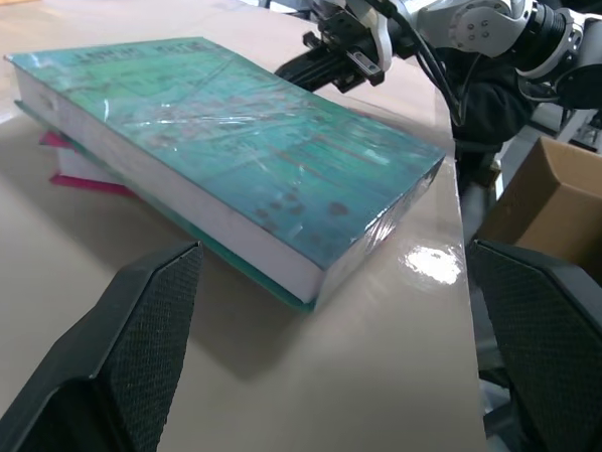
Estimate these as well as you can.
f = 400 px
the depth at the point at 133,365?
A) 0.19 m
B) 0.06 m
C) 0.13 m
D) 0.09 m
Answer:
B) 0.06 m
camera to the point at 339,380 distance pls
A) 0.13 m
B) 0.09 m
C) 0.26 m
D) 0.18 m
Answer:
D) 0.18 m
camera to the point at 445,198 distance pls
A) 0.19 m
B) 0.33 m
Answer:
B) 0.33 m
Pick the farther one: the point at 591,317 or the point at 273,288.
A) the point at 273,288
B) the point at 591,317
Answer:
A) the point at 273,288
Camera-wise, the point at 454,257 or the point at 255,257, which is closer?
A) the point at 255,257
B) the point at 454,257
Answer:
A) the point at 255,257
